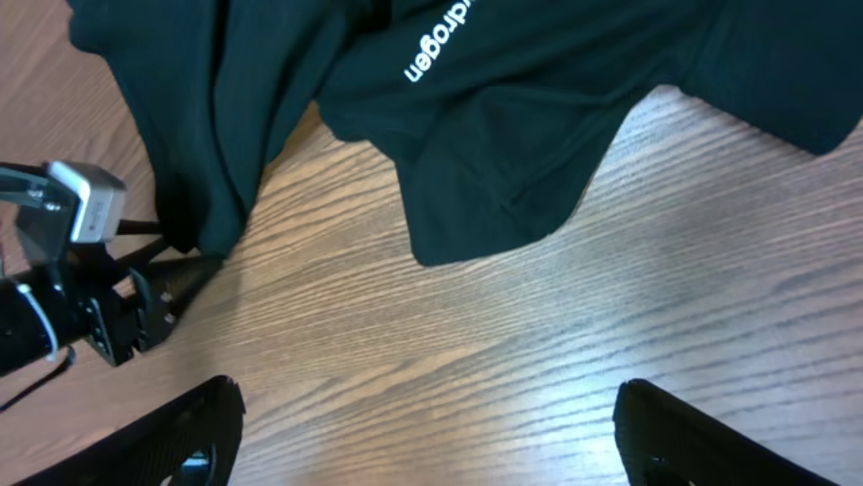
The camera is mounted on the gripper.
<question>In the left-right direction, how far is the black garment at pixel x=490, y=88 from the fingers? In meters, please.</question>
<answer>Roughly 0.032m right for the black garment at pixel x=490, y=88.</answer>
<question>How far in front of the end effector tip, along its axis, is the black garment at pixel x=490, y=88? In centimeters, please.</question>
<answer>Roughly 17.2cm ahead of the tips.</answer>
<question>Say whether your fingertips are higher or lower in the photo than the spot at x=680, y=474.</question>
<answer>The fingertips are higher in the photo.</answer>
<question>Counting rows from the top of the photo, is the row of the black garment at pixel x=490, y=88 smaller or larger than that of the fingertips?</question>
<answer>The row number is smaller for the black garment at pixel x=490, y=88.</answer>
